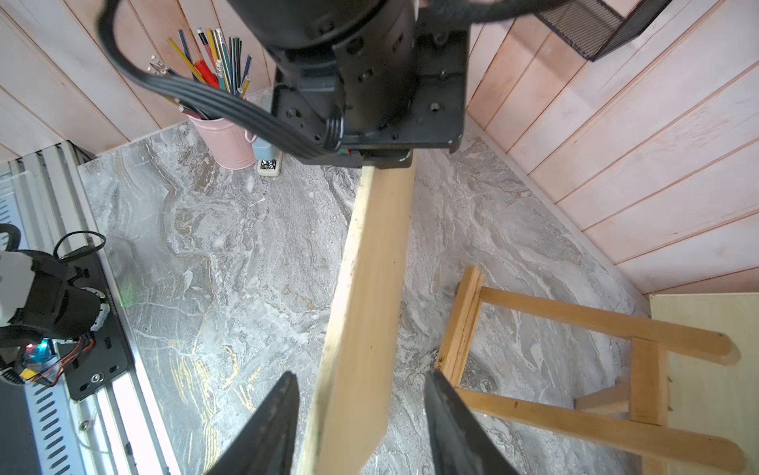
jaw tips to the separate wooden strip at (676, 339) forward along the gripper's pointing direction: 10 centimetres
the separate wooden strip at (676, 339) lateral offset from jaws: 25 centimetres right
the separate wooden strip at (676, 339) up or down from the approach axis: down
